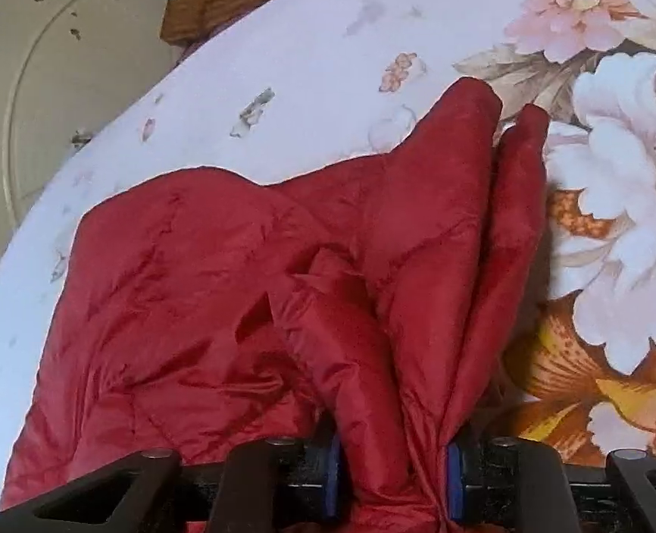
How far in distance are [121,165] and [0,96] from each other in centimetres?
87.9

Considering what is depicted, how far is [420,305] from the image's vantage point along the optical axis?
0.13m

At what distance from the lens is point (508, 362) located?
0.574 feet

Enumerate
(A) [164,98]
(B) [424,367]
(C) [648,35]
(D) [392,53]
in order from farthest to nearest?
(A) [164,98], (D) [392,53], (C) [648,35], (B) [424,367]

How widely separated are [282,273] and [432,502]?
0.07 m

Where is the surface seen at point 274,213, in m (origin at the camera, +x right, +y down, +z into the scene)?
(-0.016, -0.016, 0.172)

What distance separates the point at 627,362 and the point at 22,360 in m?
0.51

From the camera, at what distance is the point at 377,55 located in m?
0.35

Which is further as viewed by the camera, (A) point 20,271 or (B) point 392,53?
(A) point 20,271

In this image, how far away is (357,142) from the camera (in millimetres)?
308

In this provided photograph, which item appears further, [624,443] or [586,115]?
[586,115]

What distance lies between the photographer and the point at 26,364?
469 millimetres

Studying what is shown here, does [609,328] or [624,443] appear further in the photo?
[609,328]

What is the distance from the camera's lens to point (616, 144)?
0.19 meters

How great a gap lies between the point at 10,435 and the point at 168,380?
369 millimetres

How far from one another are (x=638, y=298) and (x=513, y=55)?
16.0 cm

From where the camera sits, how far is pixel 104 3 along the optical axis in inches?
57.80

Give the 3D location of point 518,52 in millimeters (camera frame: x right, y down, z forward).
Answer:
(95, -111, 263)

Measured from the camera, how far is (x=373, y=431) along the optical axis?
0.11 metres

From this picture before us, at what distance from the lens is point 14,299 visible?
61.3 cm

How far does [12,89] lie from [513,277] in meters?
1.41

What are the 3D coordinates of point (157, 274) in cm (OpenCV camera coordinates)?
(-5.4, 0.2, 17.4)

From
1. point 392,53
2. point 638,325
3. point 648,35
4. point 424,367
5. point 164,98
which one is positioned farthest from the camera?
point 164,98
